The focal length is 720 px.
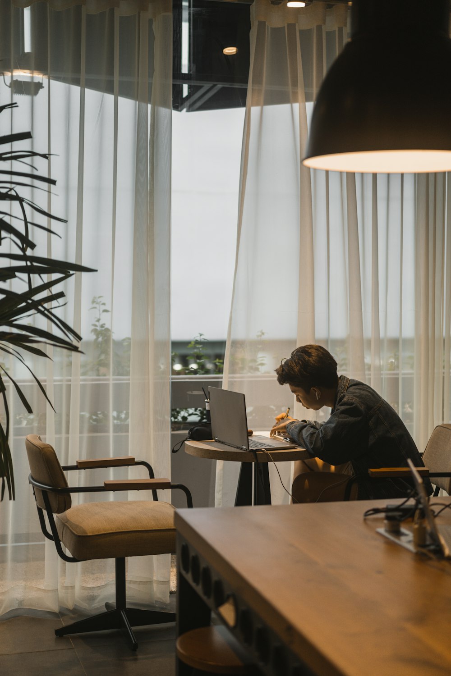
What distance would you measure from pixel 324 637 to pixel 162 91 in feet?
10.7

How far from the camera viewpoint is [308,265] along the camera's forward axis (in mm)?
3998

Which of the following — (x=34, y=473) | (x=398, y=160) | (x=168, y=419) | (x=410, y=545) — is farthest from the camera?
(x=168, y=419)

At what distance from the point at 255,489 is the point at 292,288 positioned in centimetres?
116

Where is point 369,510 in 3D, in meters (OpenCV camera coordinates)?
(0.38, 0.46, 1.89)

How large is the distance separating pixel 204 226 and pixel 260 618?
3.28 meters

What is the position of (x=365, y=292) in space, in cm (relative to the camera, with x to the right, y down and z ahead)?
(81, -26, 413)

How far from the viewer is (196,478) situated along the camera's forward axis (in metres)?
4.45

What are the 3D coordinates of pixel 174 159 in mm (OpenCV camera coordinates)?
(-305, -1072, 4301)

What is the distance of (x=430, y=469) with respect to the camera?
3.40m

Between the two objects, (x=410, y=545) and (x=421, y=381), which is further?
(x=421, y=381)

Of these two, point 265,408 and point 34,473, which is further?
point 265,408

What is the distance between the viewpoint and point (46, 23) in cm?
364

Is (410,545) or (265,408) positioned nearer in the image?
(410,545)

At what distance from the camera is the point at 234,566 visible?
1417 millimetres

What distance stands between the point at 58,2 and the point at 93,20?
191 mm

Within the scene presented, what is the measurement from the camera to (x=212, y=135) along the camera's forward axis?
4.32 metres

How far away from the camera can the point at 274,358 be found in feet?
13.1

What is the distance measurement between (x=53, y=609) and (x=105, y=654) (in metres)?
0.61

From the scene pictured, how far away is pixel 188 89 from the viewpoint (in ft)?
13.8

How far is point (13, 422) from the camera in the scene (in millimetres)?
3646

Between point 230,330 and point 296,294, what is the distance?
1.44 ft

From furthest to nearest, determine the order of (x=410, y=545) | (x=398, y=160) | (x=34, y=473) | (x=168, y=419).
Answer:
(x=168, y=419)
(x=34, y=473)
(x=398, y=160)
(x=410, y=545)
